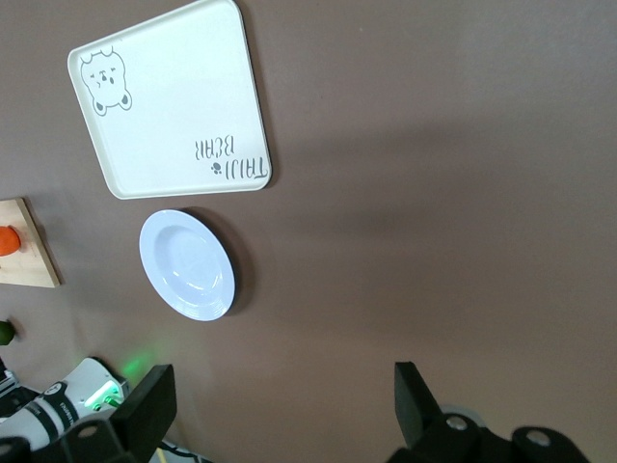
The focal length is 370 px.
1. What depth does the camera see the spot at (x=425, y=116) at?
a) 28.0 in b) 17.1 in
b
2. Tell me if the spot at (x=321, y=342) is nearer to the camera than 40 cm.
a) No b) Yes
a
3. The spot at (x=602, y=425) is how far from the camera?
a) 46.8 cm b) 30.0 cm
a
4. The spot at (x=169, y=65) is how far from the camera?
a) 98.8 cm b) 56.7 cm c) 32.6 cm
b
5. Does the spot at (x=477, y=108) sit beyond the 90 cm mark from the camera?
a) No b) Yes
a
